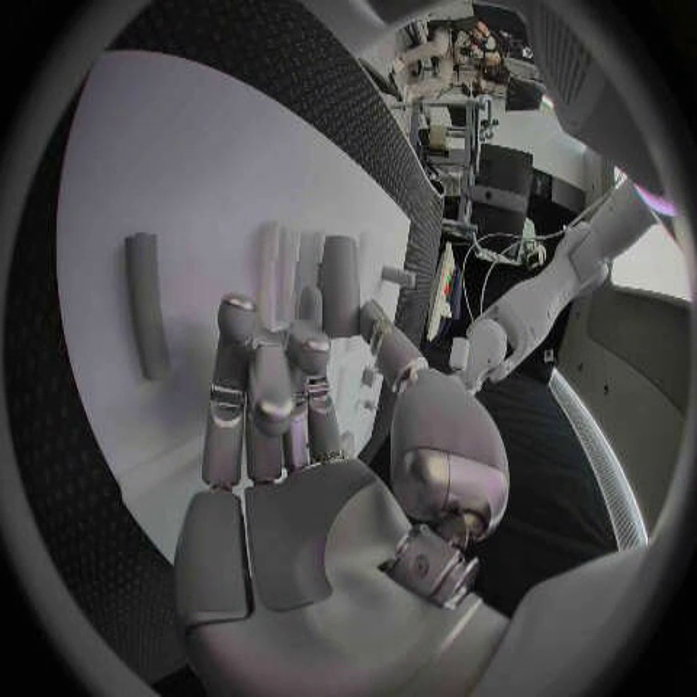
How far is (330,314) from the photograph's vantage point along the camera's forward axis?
5.52 inches

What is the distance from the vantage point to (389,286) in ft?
0.92

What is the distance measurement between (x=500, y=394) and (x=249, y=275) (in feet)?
5.88

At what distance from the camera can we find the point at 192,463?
0.317 feet

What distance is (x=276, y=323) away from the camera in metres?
0.12

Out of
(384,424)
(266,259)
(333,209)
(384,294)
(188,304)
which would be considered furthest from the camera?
(384,424)

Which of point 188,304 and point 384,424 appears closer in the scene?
point 188,304

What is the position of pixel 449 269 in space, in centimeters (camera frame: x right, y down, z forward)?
(79.9, -46.7, 130.1)

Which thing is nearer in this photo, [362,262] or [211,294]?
[211,294]

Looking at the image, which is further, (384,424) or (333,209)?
(384,424)

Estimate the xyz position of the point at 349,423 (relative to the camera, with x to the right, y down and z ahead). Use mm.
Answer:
(9, 94, 292)

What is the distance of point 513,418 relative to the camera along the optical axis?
1.13m

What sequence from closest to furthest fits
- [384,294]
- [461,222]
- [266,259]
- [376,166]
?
[266,259] → [376,166] → [384,294] → [461,222]

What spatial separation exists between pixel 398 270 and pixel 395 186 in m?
0.11

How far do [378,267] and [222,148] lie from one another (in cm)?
19.3

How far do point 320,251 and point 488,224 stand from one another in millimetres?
1186

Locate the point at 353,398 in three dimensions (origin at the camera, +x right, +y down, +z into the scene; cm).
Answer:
(1.5, 6.0, 27.7)

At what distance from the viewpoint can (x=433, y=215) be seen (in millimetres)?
427

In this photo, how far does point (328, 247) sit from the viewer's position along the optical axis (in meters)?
0.14

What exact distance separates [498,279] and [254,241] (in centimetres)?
239.4

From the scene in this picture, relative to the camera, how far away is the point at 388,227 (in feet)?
0.77

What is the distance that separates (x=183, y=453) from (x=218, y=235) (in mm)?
106

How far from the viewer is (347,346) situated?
0.733ft
